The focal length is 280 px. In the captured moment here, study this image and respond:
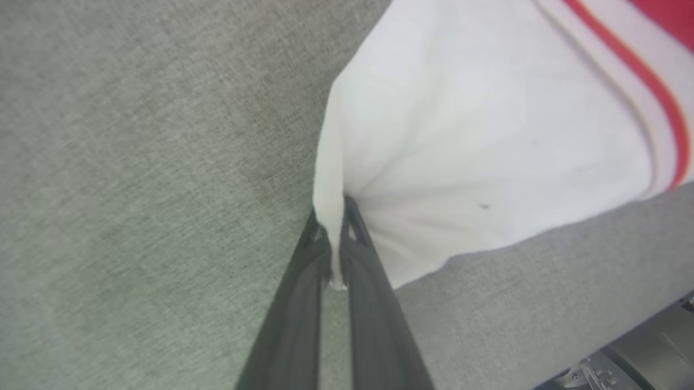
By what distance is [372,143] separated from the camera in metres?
0.09

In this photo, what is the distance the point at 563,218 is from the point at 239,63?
0.426 ft

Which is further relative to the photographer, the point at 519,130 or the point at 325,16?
the point at 519,130

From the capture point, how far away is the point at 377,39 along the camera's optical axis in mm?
82

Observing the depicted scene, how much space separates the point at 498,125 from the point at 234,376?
14.2 cm

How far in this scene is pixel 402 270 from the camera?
105mm

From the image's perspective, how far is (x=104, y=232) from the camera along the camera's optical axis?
0.09m

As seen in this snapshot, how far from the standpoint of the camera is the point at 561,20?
8.7 centimetres

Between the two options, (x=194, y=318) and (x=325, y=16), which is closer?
(x=325, y=16)

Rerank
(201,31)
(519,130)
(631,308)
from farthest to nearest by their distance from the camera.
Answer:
(631,308)
(519,130)
(201,31)

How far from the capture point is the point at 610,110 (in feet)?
0.31

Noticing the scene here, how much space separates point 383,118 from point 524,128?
5.2cm

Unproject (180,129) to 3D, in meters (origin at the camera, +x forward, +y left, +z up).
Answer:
(0.082, 0.051, 0.020)

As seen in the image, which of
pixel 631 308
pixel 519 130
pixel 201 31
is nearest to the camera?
pixel 201 31

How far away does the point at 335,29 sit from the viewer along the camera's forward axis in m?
0.08

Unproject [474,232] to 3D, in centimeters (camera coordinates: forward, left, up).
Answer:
(10.5, -4.9, -1.4)

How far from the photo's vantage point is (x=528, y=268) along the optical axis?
0.11 metres

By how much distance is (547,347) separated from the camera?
0.409 ft

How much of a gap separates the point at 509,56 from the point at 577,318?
0.12m

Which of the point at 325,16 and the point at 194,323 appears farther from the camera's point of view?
the point at 194,323

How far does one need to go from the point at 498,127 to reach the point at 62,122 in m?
0.14

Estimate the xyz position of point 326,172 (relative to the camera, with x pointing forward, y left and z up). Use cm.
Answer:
(9.0, 0.7, 0.7)

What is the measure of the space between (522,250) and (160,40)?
143 mm
